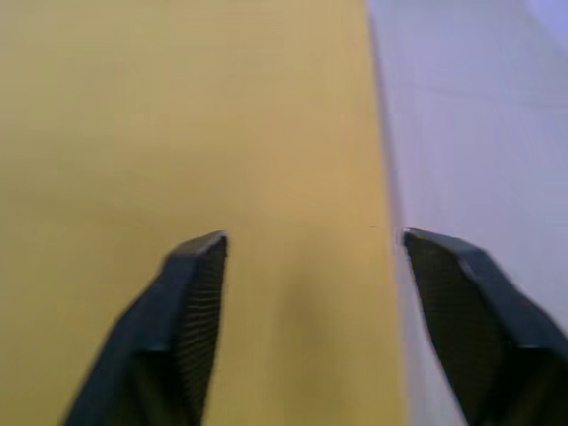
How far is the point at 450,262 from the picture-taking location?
0.240 ft

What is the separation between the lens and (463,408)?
7.0cm

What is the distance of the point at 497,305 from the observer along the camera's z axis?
0.204 ft

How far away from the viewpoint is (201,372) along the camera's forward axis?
6.9 cm

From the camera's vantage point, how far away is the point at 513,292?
0.064 metres

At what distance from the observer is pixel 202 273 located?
7.3 centimetres

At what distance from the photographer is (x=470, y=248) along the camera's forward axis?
75 millimetres
